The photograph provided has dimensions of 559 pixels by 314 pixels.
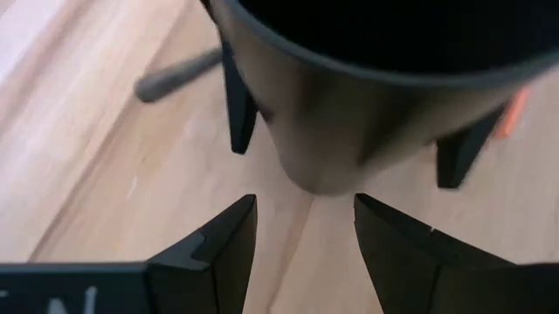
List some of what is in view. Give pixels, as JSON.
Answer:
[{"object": "cup", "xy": [367, 112]}]

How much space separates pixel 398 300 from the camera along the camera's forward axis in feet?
0.246

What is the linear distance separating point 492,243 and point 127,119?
23.0cm

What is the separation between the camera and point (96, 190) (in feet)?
0.555

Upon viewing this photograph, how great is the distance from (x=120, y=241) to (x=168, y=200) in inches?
1.35

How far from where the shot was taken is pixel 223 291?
0.212ft

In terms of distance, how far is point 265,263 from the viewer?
0.505ft

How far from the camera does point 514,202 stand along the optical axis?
160mm

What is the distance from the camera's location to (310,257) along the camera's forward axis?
0.506 feet

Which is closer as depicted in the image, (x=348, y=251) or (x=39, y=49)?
(x=348, y=251)

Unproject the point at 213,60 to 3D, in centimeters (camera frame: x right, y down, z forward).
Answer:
(-4.7, -6.8, 19.5)

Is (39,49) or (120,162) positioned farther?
(39,49)

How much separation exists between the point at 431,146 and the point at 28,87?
0.271m

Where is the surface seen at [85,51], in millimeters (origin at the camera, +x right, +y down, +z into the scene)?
(-142, -78, 202)

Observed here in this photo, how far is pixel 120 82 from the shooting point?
0.193 m

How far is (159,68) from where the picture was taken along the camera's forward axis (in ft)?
0.640

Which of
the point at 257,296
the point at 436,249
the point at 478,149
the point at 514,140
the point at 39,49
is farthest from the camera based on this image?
the point at 39,49

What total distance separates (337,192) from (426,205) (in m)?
0.052
